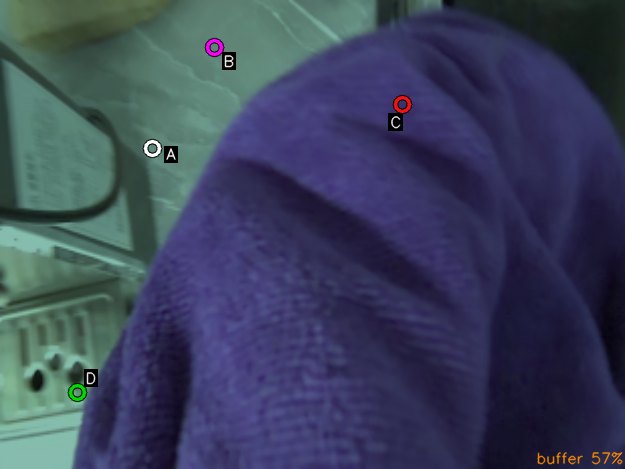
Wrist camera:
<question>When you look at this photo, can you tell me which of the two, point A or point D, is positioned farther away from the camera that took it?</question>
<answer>point A</answer>
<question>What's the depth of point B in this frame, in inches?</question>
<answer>16.1 inches</answer>
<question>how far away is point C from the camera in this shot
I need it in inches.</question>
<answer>2.8 inches</answer>
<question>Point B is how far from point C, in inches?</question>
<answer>14.9 inches</answer>
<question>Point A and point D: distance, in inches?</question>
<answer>8.1 inches</answer>
